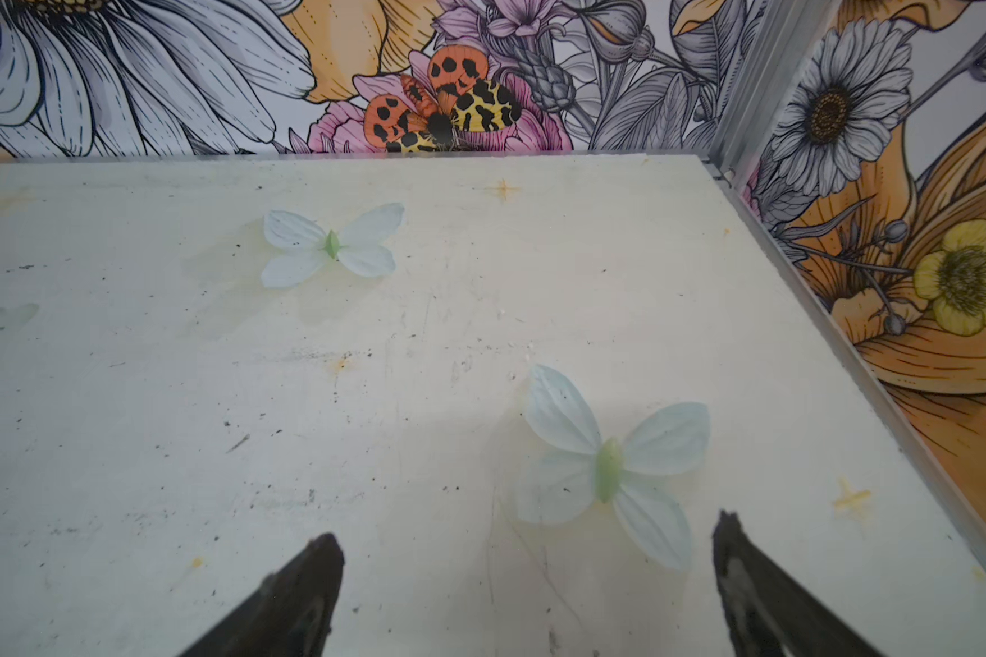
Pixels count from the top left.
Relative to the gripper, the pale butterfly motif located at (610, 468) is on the right.
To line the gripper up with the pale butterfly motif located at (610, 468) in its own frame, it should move 4.3 centimeters right and 5.6 centimeters down.
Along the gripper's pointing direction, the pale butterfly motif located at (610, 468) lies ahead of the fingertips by 8.2 centimeters.
